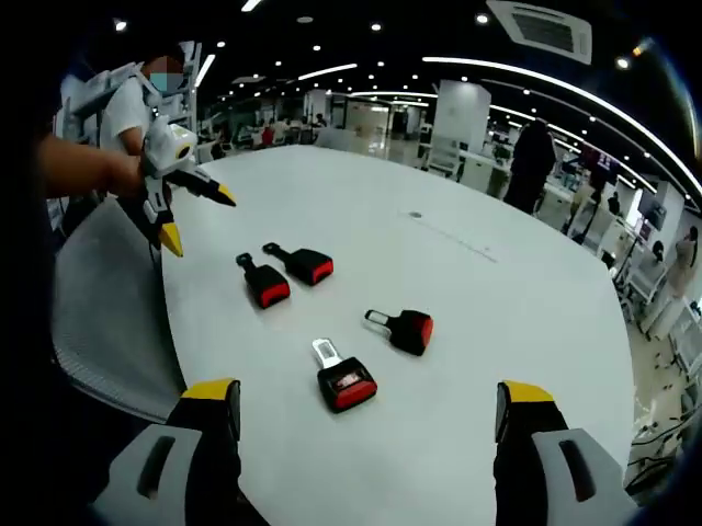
nearer item, the spot at (340, 158) vs the spot at (396, 259)	spot at (396, 259)
nearer item, the spot at (493, 294) vs the spot at (480, 189)	spot at (493, 294)
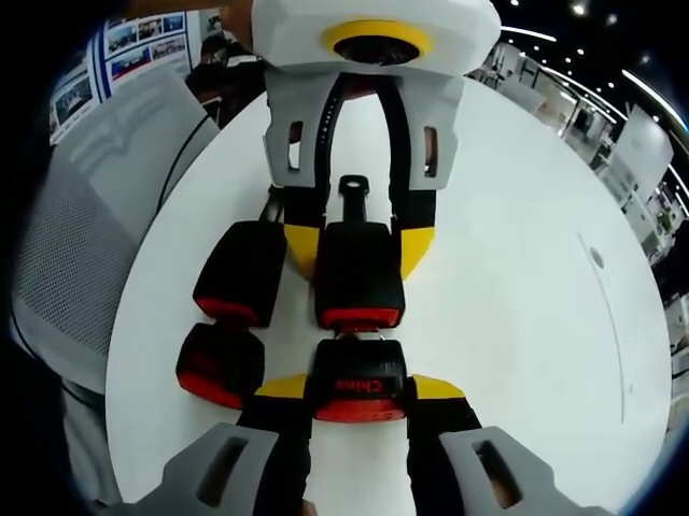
nearer item, the spot at (422, 228) vs the spot at (525, 168)	spot at (422, 228)
nearer item, the spot at (420, 146) vs the spot at (236, 151)	spot at (420, 146)
